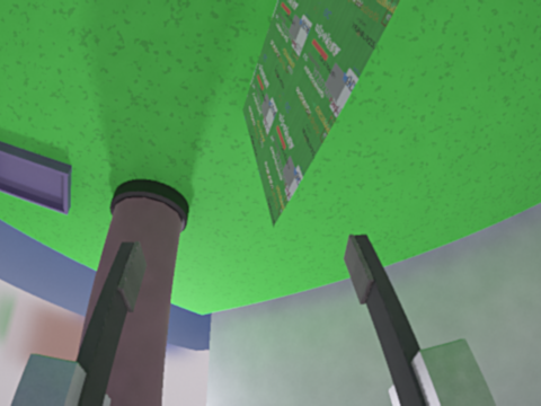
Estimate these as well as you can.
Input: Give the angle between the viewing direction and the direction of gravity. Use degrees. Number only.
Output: 53
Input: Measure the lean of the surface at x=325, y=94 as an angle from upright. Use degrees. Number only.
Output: 11
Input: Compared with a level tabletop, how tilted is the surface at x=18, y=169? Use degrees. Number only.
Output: 0
